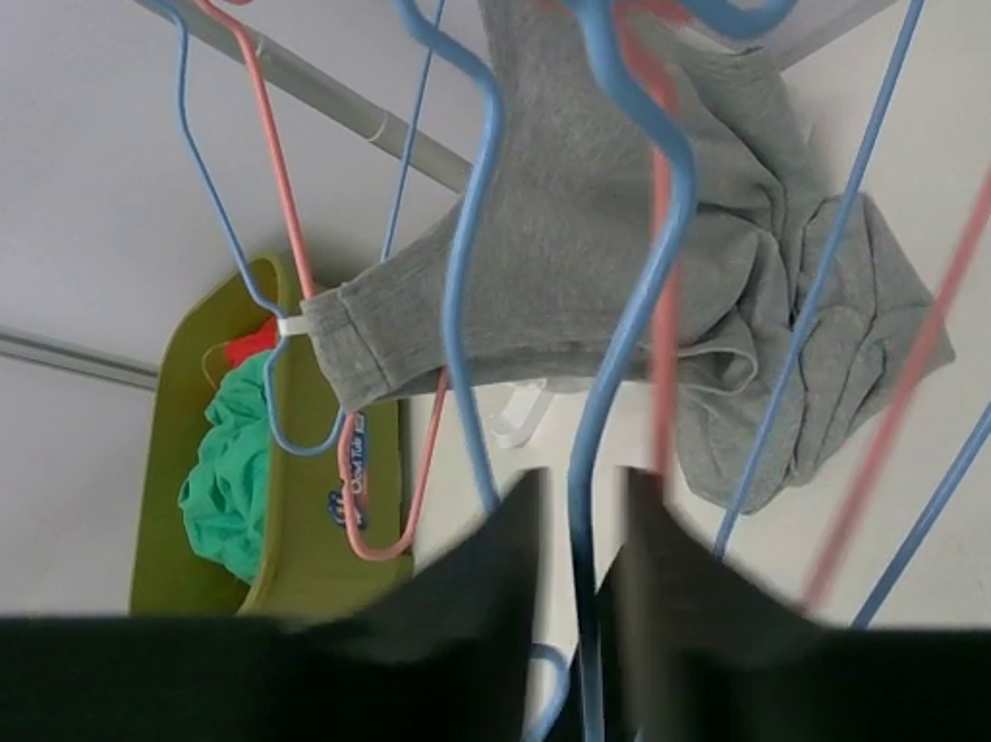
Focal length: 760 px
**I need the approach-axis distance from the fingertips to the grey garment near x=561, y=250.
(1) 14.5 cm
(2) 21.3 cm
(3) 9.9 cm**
(2) 21.3 cm

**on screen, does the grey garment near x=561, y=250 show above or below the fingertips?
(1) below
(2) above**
(2) above

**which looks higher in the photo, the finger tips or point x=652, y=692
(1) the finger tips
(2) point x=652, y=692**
(1) the finger tips

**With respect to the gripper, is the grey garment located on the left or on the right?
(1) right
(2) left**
(2) left

